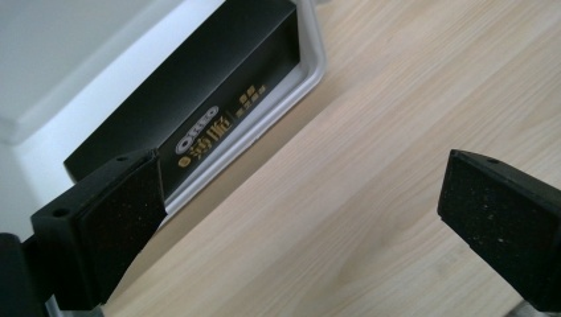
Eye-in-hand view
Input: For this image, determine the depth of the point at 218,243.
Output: 21.0 cm
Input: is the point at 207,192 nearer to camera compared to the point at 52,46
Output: Yes
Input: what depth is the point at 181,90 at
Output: 18.6 cm
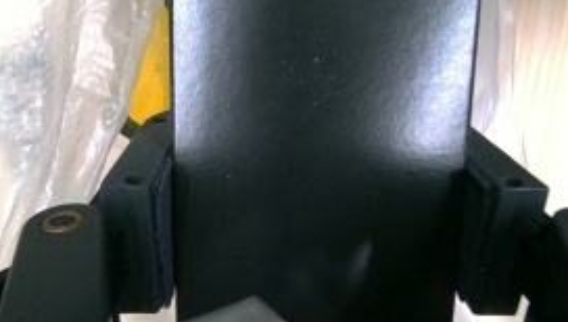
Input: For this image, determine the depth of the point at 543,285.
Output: 7.8 cm
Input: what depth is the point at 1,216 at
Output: 21.2 cm
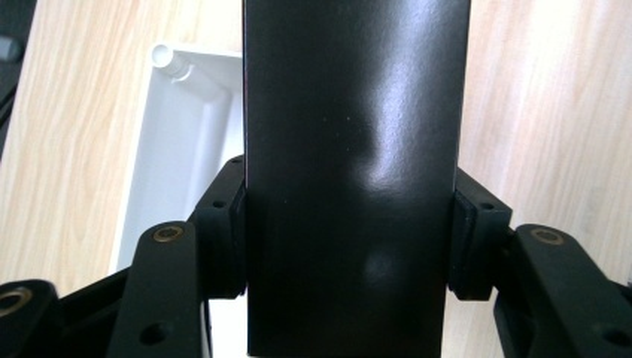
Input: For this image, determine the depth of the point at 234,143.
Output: 30.4 cm
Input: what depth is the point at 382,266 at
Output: 8.8 cm
